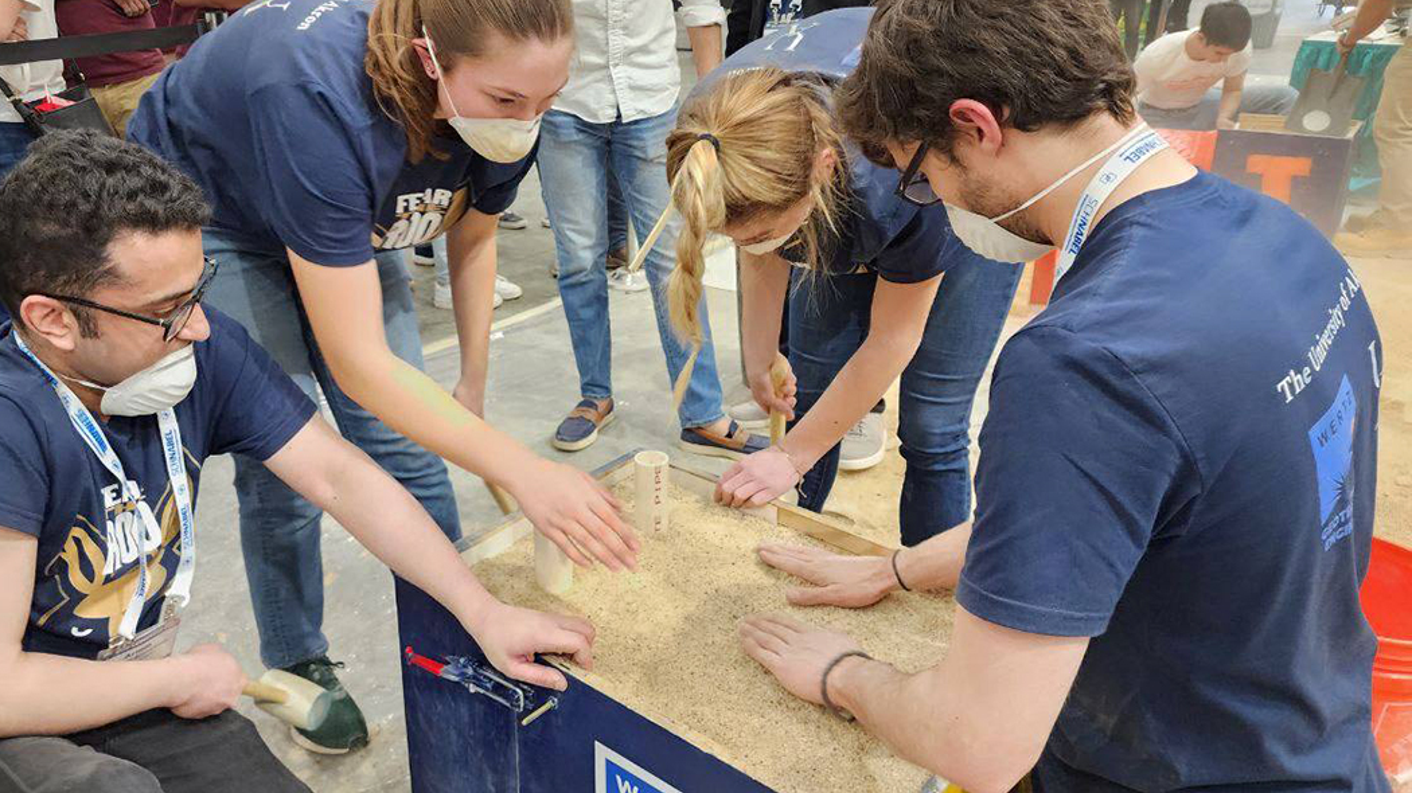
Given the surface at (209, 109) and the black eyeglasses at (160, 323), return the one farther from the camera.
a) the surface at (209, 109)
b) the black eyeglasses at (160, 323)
a)
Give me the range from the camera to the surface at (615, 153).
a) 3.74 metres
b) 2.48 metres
b)
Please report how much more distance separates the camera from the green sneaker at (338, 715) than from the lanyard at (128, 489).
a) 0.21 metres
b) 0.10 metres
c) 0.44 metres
c)
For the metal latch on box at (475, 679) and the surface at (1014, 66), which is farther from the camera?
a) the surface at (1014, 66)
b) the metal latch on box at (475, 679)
b)
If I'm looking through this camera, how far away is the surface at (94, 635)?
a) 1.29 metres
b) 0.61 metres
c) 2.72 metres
a)
